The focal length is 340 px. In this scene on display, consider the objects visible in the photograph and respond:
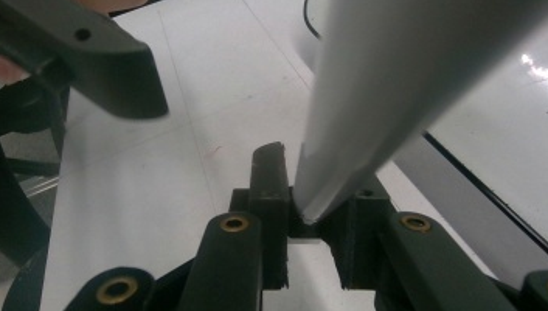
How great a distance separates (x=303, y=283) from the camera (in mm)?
163

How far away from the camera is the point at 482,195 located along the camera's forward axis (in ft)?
0.557

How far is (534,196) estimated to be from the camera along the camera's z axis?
169 millimetres

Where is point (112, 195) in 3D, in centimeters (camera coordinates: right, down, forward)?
(-11.0, 2.7, 23.0)

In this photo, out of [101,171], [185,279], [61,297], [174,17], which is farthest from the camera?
[174,17]

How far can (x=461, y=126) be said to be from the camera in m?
0.204

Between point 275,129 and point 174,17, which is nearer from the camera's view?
point 275,129

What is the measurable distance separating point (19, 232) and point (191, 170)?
0.294m

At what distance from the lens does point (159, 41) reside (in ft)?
1.158

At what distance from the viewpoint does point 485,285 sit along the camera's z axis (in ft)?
0.178

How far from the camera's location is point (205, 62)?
1.013 ft

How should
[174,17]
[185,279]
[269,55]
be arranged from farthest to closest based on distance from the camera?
[174,17] > [269,55] > [185,279]

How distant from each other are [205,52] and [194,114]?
0.086 m

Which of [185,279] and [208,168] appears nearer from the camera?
[185,279]

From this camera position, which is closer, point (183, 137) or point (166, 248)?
point (166, 248)

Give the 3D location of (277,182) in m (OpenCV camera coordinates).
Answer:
(0.001, 0.007, 0.085)

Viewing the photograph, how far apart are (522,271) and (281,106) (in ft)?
0.553

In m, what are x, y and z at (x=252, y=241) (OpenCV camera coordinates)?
(-0.004, 0.017, 0.067)

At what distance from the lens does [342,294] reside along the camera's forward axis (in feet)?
0.511

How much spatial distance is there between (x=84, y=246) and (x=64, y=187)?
6.1 cm

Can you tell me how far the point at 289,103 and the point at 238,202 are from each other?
0.170 meters

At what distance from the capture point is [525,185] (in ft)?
0.570
